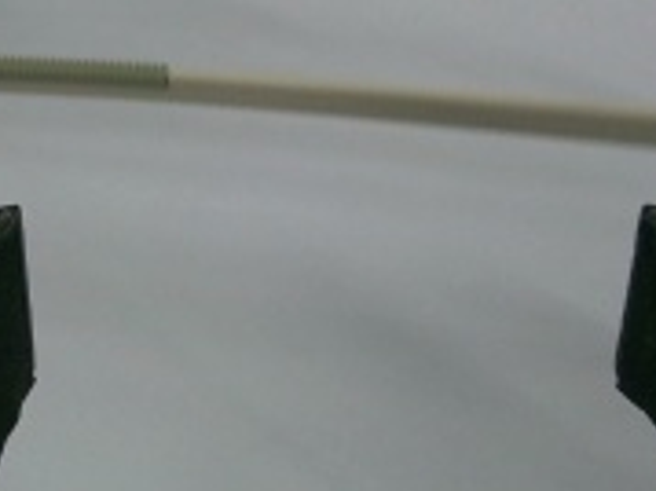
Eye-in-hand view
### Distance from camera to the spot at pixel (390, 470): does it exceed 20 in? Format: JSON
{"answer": false}

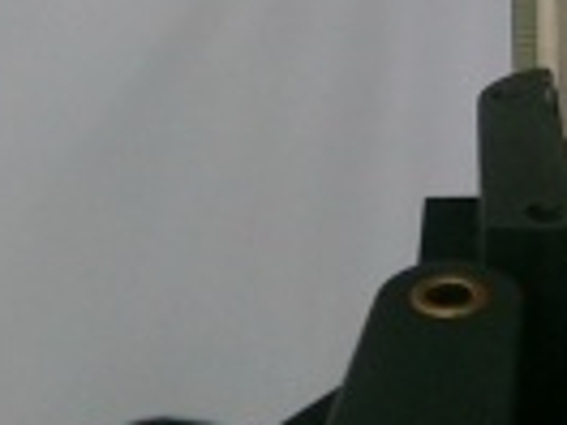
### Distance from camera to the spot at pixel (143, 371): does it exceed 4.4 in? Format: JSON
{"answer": true}

